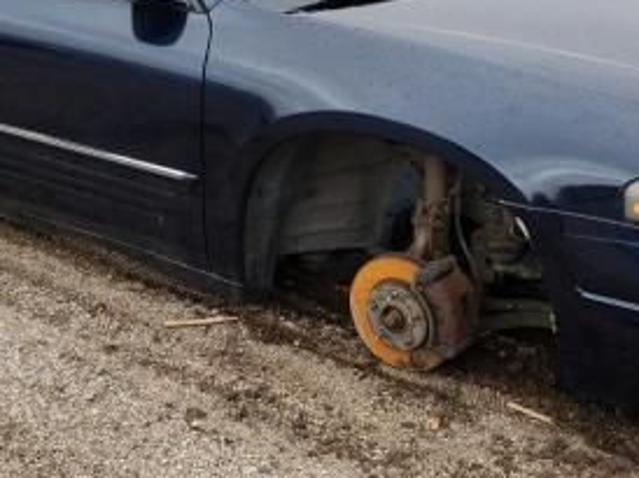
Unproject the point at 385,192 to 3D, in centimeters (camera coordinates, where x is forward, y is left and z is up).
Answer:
(322, -18, 13)

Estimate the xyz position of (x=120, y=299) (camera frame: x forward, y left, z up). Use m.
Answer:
(3.60, 0.59, -0.18)

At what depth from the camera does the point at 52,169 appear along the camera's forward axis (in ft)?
11.4

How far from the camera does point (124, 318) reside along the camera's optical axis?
3488 millimetres

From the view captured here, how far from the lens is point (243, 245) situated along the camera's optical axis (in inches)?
127

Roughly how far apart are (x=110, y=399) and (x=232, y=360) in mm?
356

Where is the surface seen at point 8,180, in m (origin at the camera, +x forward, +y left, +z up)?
(3.63, 0.94, 0.18)

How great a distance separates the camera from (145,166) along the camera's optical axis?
128 inches

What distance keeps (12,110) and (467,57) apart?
4.64 ft

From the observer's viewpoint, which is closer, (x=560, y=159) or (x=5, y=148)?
(x=560, y=159)

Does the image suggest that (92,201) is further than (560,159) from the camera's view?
Yes

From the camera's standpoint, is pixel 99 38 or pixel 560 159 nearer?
pixel 560 159

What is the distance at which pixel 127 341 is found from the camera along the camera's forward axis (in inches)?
132

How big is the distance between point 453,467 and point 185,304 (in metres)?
1.12

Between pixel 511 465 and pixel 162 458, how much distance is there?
0.80 meters

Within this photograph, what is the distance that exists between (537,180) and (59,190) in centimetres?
151

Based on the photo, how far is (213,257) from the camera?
3.26 metres

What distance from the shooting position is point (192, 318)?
3.49 meters

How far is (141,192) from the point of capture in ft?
10.9

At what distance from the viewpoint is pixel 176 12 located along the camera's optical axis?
3.13m

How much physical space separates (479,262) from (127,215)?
1.00 m
